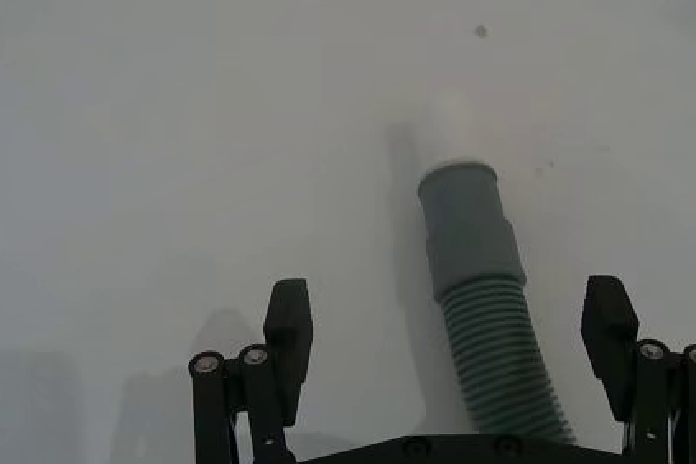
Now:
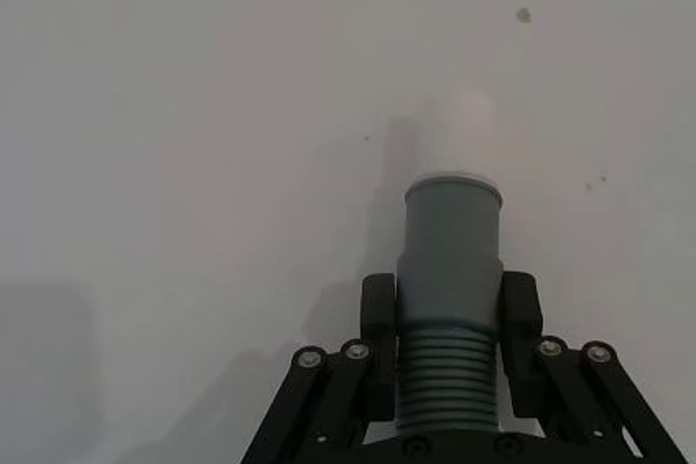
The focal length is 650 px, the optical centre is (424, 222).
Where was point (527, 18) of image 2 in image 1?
[484, 34]
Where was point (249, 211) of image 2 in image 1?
[251, 200]
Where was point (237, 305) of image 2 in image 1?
[244, 277]
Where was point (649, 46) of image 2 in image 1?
[588, 52]
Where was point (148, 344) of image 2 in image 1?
[170, 311]
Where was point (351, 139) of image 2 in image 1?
[336, 138]
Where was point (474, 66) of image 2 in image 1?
[440, 74]
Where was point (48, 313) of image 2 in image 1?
[85, 290]
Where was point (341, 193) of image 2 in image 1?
[329, 183]
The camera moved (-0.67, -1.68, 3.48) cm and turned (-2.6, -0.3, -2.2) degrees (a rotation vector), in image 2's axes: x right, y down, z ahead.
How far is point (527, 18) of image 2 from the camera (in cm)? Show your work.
In image 1: (484, 34)
Lens distortion: small
Without the rotation = (484, 34) rotated by (2.6, 0.3, 2.2) degrees = (496, 4)
Disparity in x = 496 - 527 = -31 px
Pixels from centre = 496 - 424 = 72 px
Depth = (focal length · move right - pixels from centre · move ahead) / disparity = (650 · (-0.67) - 72 · 3.48) / (-31) = (-435.5 - 250.56) / (-31) = -686.06 / (-31) = 22.1 cm
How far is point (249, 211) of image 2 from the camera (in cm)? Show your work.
In image 1: (251, 200)
Lens distortion: small
Without the rotation = (251, 200) rotated by (2.6, 0.3, 2.2) degrees = (256, 164)
Disparity in y = 164 - 211 = -47 px
Pixels from centre = 164 - 222 = -58 px
Depth = (focal length · move down - pixels from centre · move ahead) / disparity = (650 · (-1.68) - (-58) · 3.48) / (-47) = (-1092 - (-201.84)) / (-47) = -890.16 / (-47) = 18.9 cm
